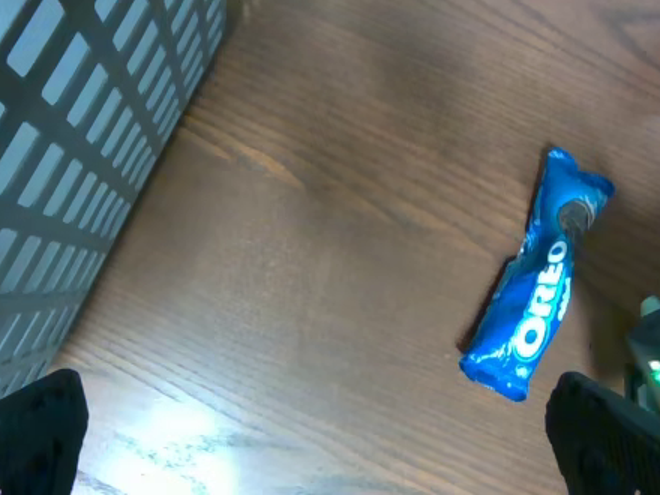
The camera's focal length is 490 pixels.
Q: how far are the fingertips from the blue packet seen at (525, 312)? Measure in centimeters. Return JSON. Answer: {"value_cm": 29.1}
